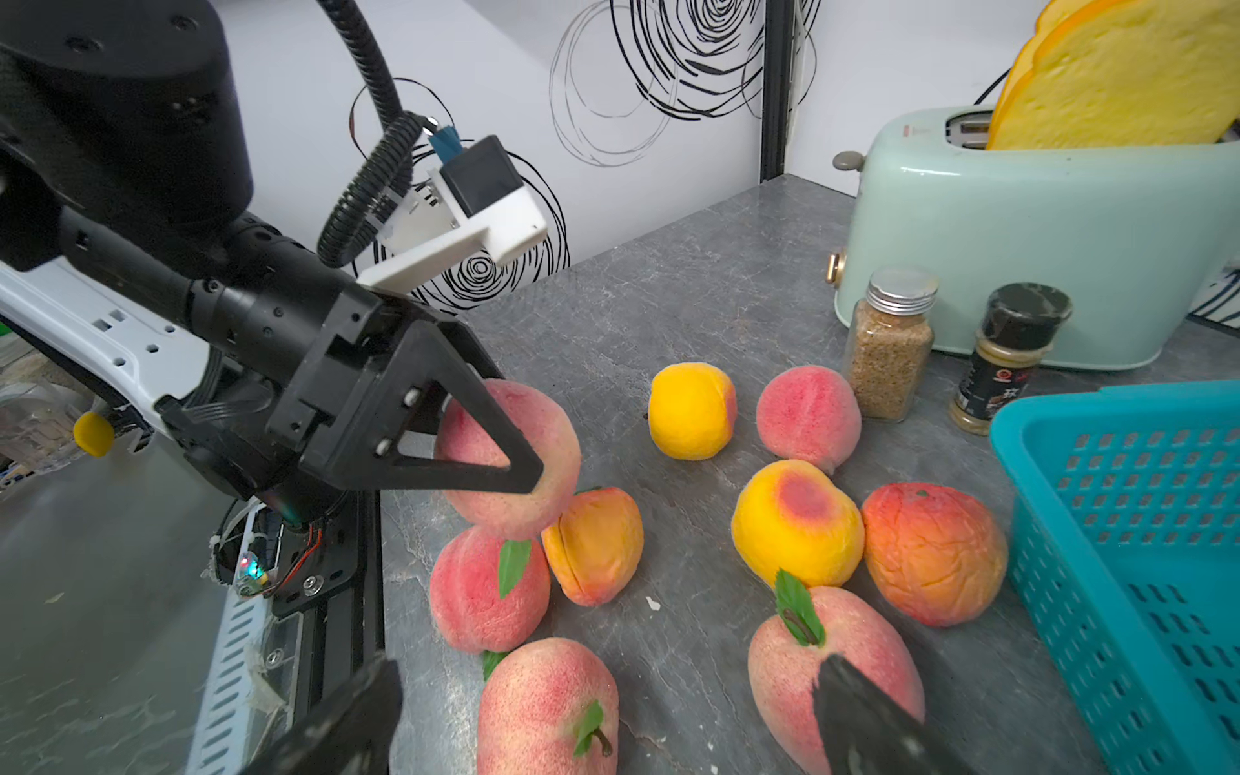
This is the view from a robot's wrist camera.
Toward the pink peach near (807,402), the toaster must move in the image in this vertical direction: down.
Since the pink peach won't move, the toaster must go to the left in the image to meet it.
As the camera sees it, getting the pink peach near (807,402) to the jar near (888,332) takes a move of 6.2 cm to the right, 4.7 cm up and 0.6 cm forward.
